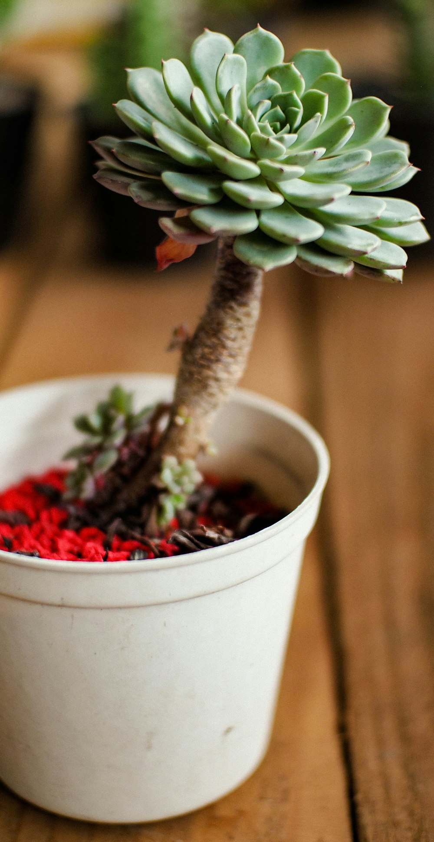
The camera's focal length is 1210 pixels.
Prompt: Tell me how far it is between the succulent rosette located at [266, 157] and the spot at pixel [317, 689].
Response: 20.5cm

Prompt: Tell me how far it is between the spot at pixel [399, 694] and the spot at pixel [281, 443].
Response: 10.1cm

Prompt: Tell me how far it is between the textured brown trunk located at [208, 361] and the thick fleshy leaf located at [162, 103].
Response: 8.1cm

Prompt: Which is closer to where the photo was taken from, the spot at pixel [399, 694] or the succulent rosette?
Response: the succulent rosette

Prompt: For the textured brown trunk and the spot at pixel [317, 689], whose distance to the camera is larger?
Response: the spot at pixel [317, 689]

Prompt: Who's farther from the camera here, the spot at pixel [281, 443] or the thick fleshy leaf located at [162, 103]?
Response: the spot at pixel [281, 443]

